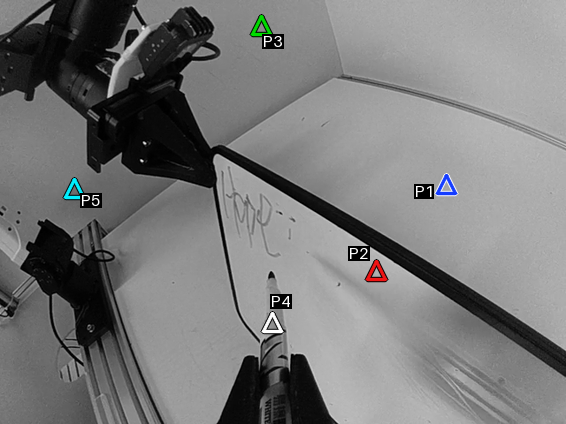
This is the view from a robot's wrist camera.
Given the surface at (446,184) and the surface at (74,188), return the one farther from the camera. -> The surface at (74,188)
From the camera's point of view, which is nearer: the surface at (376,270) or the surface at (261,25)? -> The surface at (376,270)
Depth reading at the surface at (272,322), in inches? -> 4.3 inches
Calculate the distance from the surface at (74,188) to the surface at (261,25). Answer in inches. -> 20.9 inches
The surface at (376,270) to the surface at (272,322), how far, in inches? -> 2.0 inches
